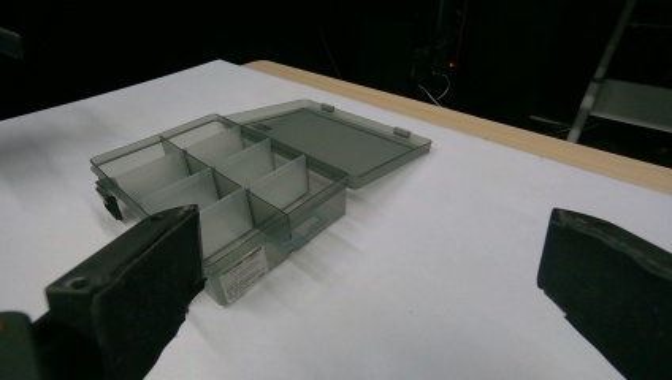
**Question:** Compare the surface at column 325, row 117 with the surface at column 473, row 328: which one is closer to the camera?
**Answer:** Pretty sure it's the surface at column 473, row 328.

**Question:** Taking 22 cm as the threshold, is the surface at column 596, row 208 beyond it from the camera?
**Answer:** Yes.

**Question:** What's the distance to the surface at column 504, row 173 from the camera position?
**Answer:** Its depth is about 33.7 cm.

**Question:** For this image, is the surface at column 230, row 334 less than 39 cm away from the camera?
**Answer:** Yes.

**Question:** 51 cm: is the surface at column 355, row 273 farther than that from the camera?
**Answer:** No.

**Question:** how far is it the surface at column 612, row 216 to the surface at column 325, row 117
**Answer:** Close to 31.0 cm.

**Question:** What's the camera depth reading for the surface at column 612, row 216?
**Answer:** It's roughly 28.2 cm from the lens.

**Question:** what is distance between the surface at column 230, row 334 and the surface at column 355, row 273
**Answer:** About 9.2 cm apart.

